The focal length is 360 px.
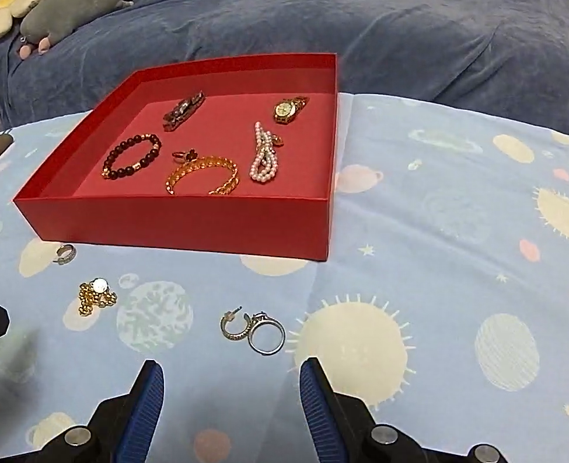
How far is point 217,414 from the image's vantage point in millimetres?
160

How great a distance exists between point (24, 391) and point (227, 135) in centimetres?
27.6

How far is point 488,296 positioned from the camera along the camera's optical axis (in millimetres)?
195

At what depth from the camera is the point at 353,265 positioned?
218 millimetres

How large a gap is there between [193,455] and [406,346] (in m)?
0.12

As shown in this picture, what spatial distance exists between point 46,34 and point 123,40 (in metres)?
0.36

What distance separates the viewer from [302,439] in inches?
5.86

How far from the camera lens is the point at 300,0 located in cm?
73.1

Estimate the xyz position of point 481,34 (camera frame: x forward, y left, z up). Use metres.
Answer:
(0.630, -0.455, 0.448)

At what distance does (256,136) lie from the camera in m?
0.30

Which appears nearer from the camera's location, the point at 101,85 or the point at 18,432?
the point at 18,432

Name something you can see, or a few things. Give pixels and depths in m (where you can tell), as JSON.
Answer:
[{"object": "pearl strand", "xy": [265, 159]}, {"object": "silver ring", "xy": [252, 331]}, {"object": "gold chain", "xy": [96, 296]}, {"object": "gold bangle", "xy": [201, 175]}, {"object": "red tray", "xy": [170, 231], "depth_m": 0.223}]

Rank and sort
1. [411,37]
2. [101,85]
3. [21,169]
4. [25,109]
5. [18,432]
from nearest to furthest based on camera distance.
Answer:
[18,432], [21,169], [411,37], [101,85], [25,109]

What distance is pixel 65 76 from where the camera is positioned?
82.6 cm

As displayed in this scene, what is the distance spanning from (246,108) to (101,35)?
752mm

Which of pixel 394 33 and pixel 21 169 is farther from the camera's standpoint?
pixel 394 33

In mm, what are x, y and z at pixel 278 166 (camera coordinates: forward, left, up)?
(291, 4, 53)

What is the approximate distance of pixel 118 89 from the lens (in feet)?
1.16
